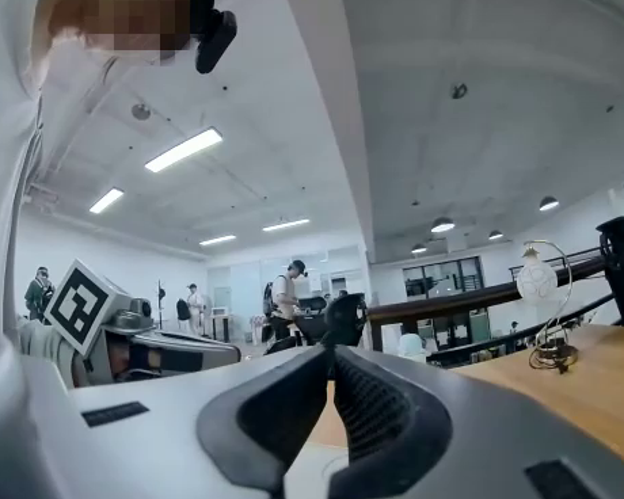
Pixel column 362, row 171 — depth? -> Approximately 1.79 meters
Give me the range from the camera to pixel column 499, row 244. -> Approximately 4.63 meters
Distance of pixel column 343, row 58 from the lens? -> Approximately 0.76 meters
